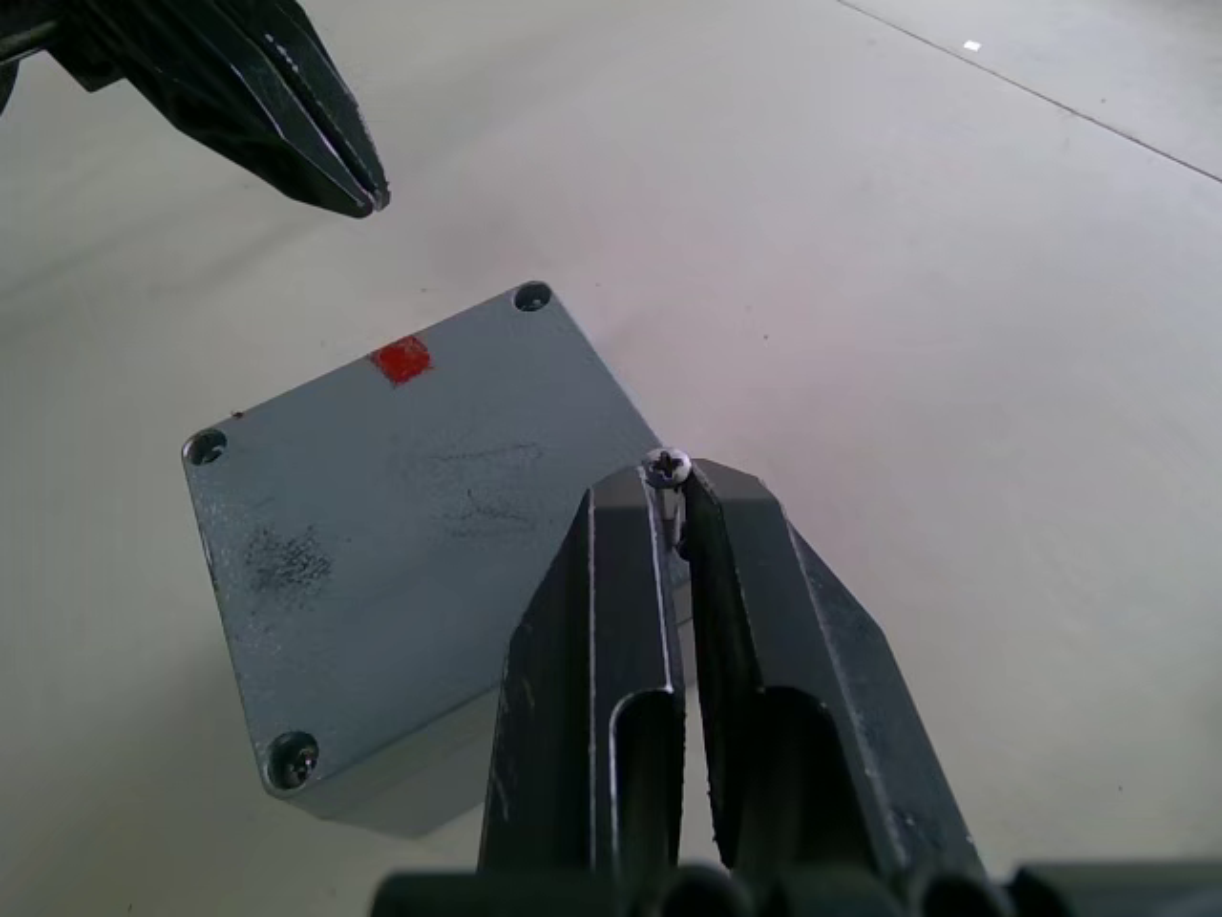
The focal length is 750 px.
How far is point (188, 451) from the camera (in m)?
0.13
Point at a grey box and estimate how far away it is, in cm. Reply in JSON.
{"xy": [384, 507], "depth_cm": 11.7}
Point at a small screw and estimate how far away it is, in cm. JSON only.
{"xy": [669, 467], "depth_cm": 11.1}
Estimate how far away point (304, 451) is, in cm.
12.6
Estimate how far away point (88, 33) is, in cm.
14.6
